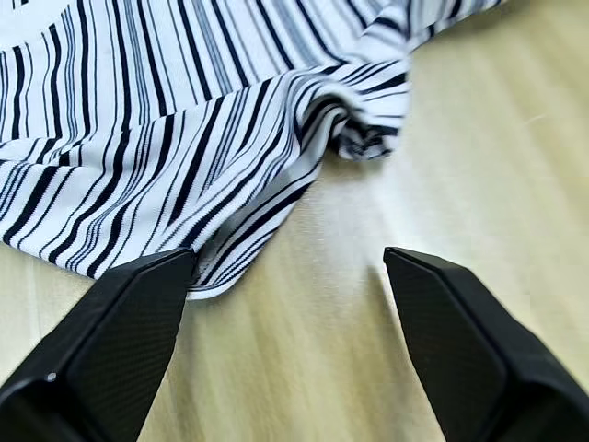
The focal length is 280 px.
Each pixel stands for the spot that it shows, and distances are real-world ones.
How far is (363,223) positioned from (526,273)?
5.6cm

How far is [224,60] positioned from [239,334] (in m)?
0.112

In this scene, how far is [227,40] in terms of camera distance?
12.2 centimetres

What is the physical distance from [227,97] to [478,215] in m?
0.106

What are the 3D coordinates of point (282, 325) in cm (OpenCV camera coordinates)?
(-0.4, 3.1, 9.8)

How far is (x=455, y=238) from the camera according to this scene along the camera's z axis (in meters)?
0.099

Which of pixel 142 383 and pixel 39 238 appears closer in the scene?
pixel 142 383

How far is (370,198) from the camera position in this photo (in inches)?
4.10

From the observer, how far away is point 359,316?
95 millimetres

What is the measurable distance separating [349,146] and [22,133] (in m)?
0.143

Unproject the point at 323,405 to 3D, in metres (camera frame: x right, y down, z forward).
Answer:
(0.009, 0.054, 0.090)

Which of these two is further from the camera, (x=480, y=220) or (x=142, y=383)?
(x=480, y=220)

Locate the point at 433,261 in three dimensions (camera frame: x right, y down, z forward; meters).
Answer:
(0.040, 0.007, 0.079)

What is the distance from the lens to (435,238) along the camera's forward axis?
0.100 metres

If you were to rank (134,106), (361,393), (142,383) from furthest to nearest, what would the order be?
(134,106) → (361,393) → (142,383)

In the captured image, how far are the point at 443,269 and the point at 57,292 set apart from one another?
0.133 meters

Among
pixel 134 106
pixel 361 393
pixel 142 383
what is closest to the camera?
pixel 142 383

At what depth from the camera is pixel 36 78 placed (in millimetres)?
130

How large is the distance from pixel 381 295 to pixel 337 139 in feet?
0.196

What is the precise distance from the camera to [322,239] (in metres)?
0.102

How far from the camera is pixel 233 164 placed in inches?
4.11

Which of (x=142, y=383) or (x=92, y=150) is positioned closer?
(x=142, y=383)

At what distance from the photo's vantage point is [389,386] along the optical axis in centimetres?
8.8
